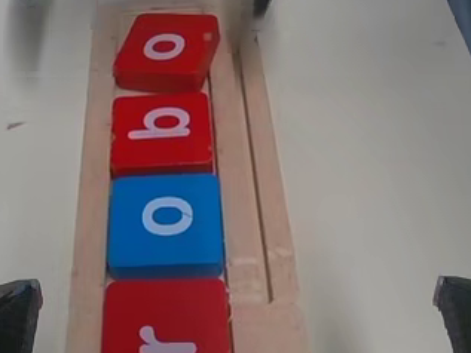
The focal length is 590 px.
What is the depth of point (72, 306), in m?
0.14
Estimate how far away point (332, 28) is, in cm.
20.7
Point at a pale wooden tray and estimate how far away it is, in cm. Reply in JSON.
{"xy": [271, 346], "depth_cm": 13.5}
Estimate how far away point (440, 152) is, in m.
0.17
